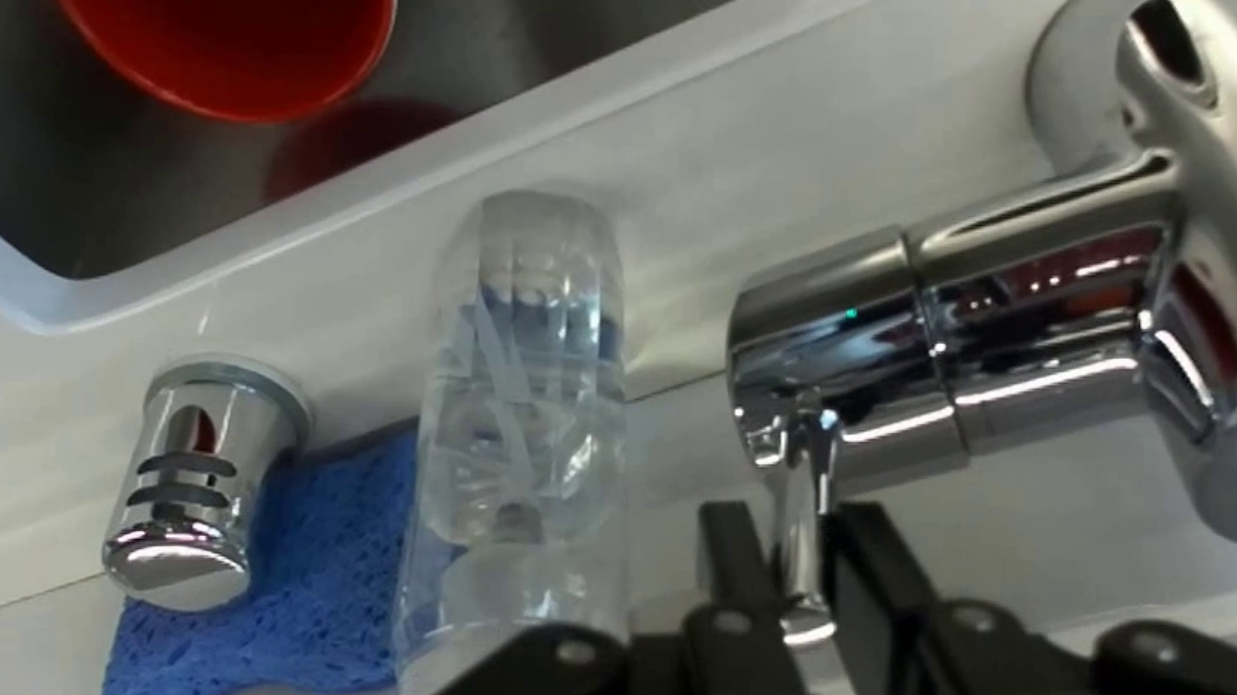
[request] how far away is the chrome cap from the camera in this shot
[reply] 27.3 centimeters
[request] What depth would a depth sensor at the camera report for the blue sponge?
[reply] 28.9 centimeters
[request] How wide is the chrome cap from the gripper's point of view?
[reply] 3.6 centimeters
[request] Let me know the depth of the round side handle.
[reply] 19.7 centimeters
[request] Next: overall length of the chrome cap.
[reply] 6.9 centimeters
